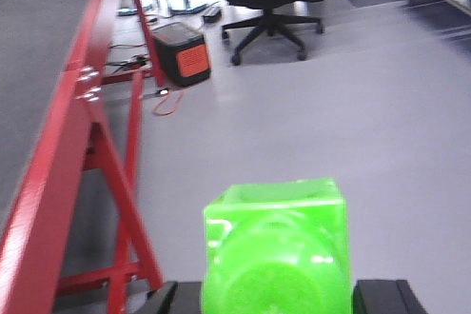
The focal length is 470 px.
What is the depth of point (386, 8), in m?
3.120
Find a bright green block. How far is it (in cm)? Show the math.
Location: (275, 275)
Edge pixels: (201, 310), (352, 300)
Apparent size = √((352 - 201)² + (310 - 300)²) = 151 px
Physical size ≈ 3.0 cm
Distance = focal length · physical size / apparent size = 470 · 3.0 / 151 = 9.3 cm
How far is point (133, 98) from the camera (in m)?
2.191
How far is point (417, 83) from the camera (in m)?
2.343
